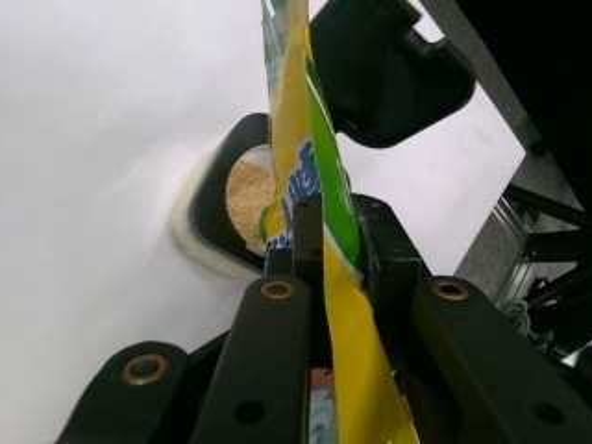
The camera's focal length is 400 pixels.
Prompt: From this vantage point, how far off is the black cup seen at x=217, y=198?
Response: About 19.1 cm.

Prompt: From this vantage point, how far off is the surface at x=424, y=339?
Response: About 7.1 cm.

Prompt: From this vantage point, how far off is the surface at x=376, y=300?
Response: About 8.4 cm.

Prompt: From this vantage point, how far off is the surface at x=23, y=119?
Response: About 22.7 cm.

Prompt: From this vantage point, how far off is the surface at x=478, y=206?
Response: About 38.7 cm.

Prompt: From this vantage point, how far off is the surface at x=63, y=265?
Response: About 22.9 cm.

Prompt: How far does the surface at x=180, y=111 lie from the point of view of this shot?
Response: About 26.9 cm.

Prompt: Give the depth of the surface at x=182, y=111 relative to the camera.
Response: About 26.9 cm.

